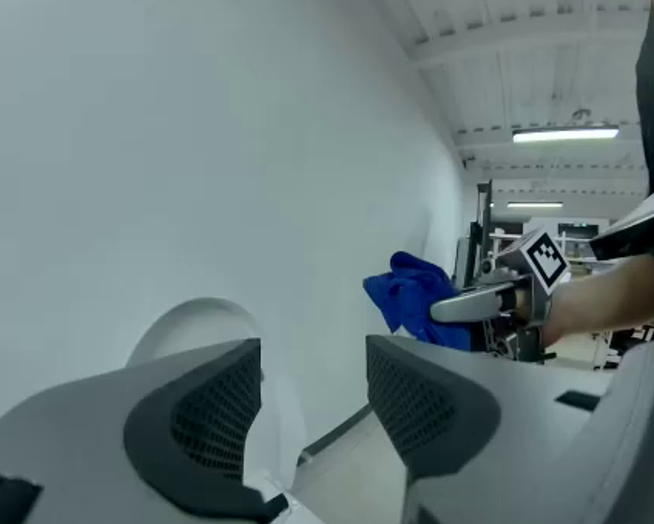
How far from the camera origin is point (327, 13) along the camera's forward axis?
630 mm

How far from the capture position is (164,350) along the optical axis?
363mm

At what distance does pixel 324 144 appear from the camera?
2.265 ft

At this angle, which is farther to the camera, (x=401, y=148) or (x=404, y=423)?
(x=401, y=148)

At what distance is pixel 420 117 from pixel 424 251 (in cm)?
95.4

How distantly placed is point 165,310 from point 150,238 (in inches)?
5.32

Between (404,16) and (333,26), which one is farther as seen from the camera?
(404,16)

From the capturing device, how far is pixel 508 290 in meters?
0.225

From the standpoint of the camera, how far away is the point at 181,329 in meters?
0.389

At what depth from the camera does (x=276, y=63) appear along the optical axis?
50.8cm

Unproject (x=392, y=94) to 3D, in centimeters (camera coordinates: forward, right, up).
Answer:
(105.6, 37.4, 90.8)

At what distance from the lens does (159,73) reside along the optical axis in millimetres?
307

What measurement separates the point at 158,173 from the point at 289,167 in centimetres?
33.7

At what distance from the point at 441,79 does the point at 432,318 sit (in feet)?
7.027

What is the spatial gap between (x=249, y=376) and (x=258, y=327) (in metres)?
0.452

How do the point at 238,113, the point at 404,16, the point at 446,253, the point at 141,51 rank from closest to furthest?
1. the point at 141,51
2. the point at 238,113
3. the point at 404,16
4. the point at 446,253

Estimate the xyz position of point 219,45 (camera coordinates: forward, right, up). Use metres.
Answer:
(0.380, -0.259, 0.512)

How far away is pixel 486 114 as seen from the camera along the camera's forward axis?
68.88 inches

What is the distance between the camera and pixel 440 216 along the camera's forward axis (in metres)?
1.790

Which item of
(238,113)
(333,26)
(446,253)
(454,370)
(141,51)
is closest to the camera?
(454,370)

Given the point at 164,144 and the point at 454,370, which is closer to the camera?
the point at 454,370

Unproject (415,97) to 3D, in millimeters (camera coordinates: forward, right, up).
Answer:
(1331, 642, 1132)

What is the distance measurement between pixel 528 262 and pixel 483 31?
183.2cm
